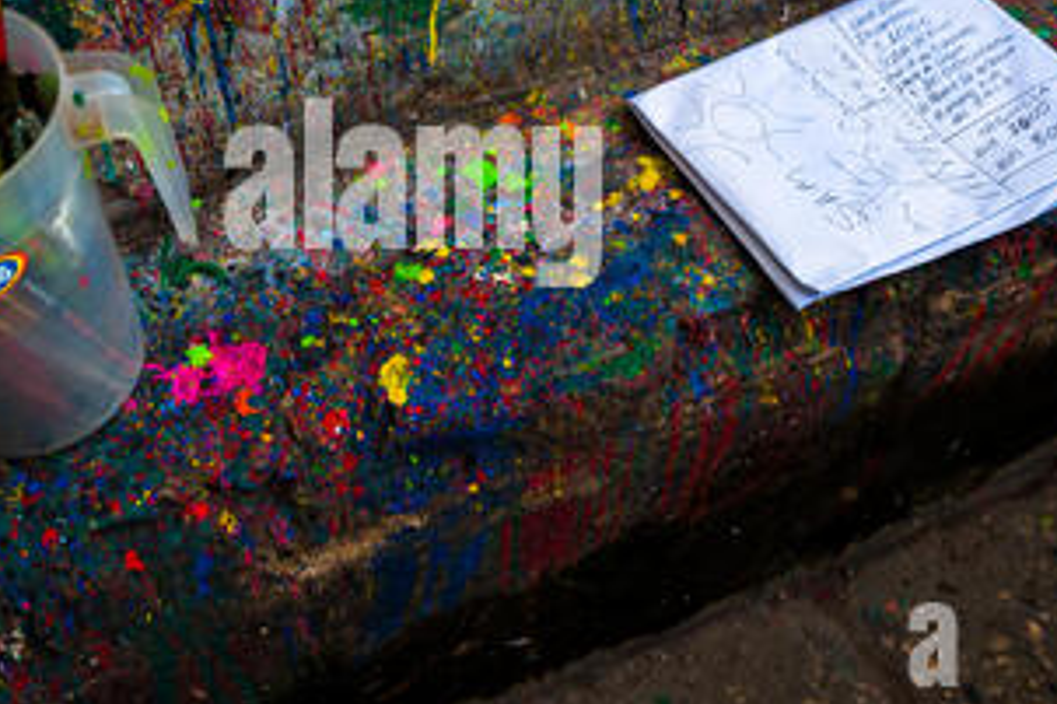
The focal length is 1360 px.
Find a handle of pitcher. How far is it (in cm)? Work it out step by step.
Location: (134, 120)
Endpoints: (78, 54), (197, 239)
Apparent size = sqrt((197 - 78)^2 + (239 - 54)^2) = 220 px
Actual size: about 10.5 cm
Distance = focal length * actual size / apparent size = 1360 * 10.5 / 220 = 64.9 cm
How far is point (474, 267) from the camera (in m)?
0.828
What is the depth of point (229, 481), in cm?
73.7
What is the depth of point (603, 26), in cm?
95.5
